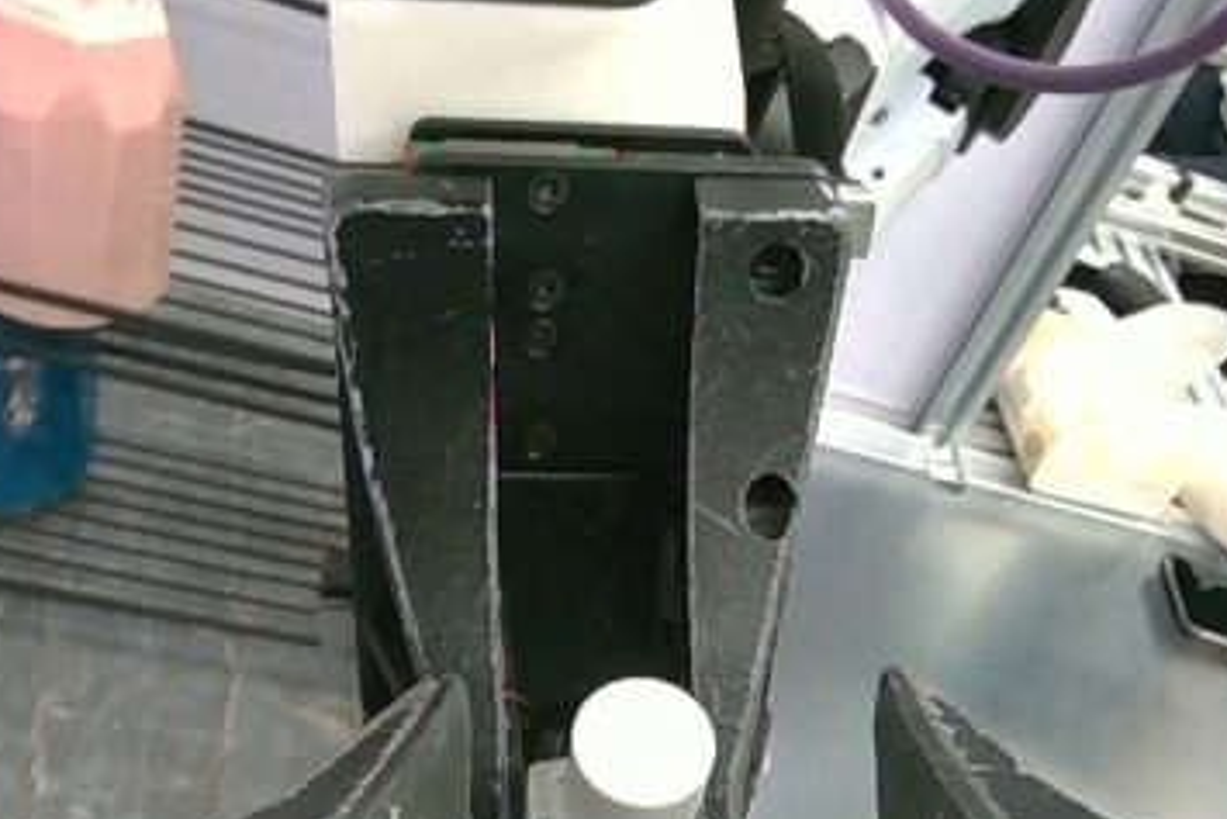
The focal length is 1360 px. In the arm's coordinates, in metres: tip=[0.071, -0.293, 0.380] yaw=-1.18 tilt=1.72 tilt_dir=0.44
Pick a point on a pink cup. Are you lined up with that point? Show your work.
Pink cup: at (63, 84)
Spot straight below the gripper: (671, 709)
Offset right in the image ≈ -0.172 m
Offset up in the image ≈ 0.330 m
Image right, in the arm's axes = (cos(yaw), sin(yaw)) = (cos(-1.18), sin(-1.18)) = (0.381, -0.925)
Image up, in the arm's axes = (-sin(yaw), cos(yaw)) = (0.925, 0.381)
Move = offset right × image right + offset up × image up = -0.172 × (0.381, -0.925) + 0.330 × (0.925, 0.381) = (0.240, 0.285) m
Target = tip + move = (0.071, -0.293) + (0.240, 0.285) = (0.311, -0.008) m
Length of the move = √(0.240² + 0.285²) = 0.373 m
Lined up (within 0.02 m)? 0.373 ≥ 0.02, so no
